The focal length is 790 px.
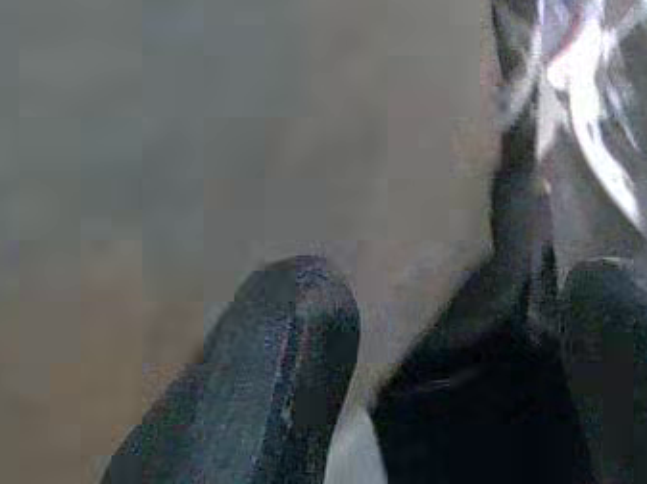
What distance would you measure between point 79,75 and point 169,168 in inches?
1.31

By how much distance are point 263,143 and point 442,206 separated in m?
0.13

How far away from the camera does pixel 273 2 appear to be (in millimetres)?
194

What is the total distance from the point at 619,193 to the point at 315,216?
0.25m

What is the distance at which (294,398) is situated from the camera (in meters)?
0.07

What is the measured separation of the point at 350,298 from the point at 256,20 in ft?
0.37

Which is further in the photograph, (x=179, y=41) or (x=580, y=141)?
(x=580, y=141)

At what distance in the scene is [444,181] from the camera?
315mm

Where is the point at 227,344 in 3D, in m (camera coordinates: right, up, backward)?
(-0.009, -0.010, -0.076)

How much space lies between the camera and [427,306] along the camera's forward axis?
33.7 cm

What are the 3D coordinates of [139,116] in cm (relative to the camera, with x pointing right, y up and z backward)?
(-3.9, 2.7, -17.0)

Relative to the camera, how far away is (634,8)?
1.229 feet

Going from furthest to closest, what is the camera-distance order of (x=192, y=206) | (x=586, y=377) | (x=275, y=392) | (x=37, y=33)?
(x=192, y=206), (x=37, y=33), (x=586, y=377), (x=275, y=392)

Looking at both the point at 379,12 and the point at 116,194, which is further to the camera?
the point at 379,12

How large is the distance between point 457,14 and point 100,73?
0.17m

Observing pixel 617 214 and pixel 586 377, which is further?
pixel 617 214

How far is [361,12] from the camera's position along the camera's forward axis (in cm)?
22.9

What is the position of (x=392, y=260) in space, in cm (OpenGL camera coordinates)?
(2.7, -0.7, -29.3)

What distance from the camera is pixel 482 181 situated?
35.4 cm

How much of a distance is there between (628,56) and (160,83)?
292 millimetres

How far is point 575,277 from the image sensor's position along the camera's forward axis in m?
0.10

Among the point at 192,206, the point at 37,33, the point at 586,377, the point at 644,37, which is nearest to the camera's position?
the point at 586,377

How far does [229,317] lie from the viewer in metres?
0.08
